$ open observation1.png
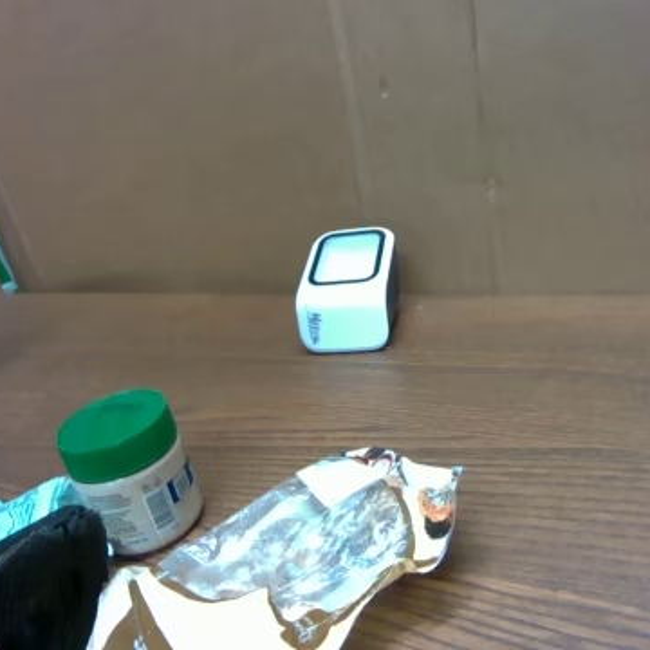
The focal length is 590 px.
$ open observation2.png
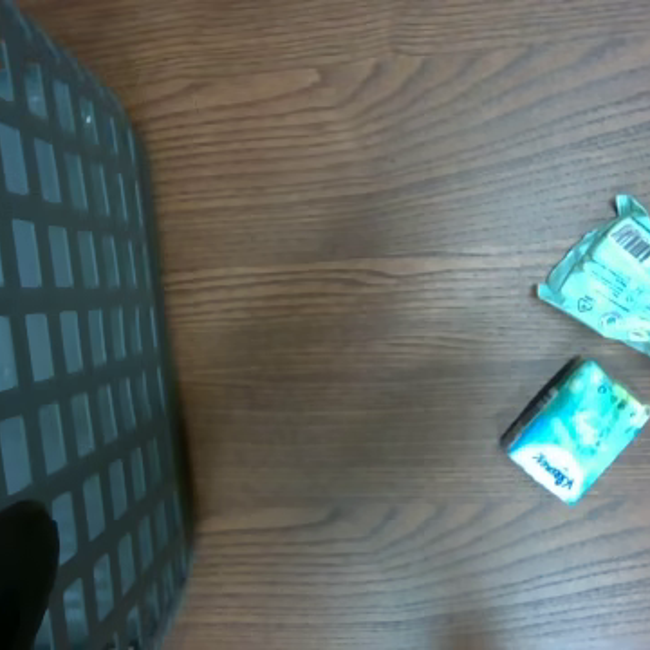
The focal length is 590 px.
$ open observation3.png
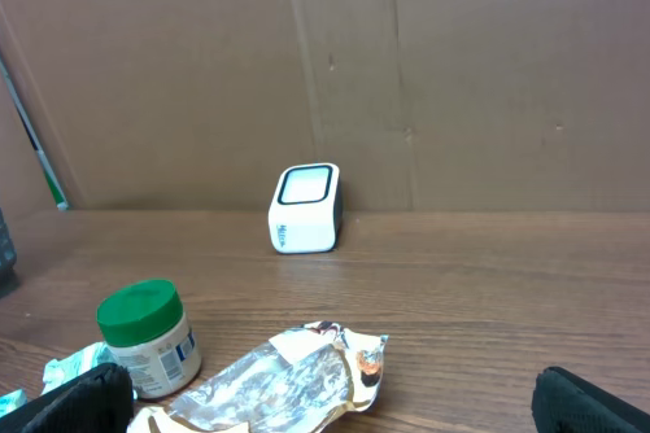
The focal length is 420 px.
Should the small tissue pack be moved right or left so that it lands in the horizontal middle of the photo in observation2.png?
Left

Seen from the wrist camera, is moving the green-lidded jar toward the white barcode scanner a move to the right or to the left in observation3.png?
Right

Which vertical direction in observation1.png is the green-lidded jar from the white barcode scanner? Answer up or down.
Down

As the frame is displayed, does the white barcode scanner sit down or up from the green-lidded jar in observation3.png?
Up

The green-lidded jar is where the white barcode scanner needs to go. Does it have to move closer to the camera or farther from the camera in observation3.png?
Closer

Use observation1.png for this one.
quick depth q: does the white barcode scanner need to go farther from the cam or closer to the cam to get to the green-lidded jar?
Closer

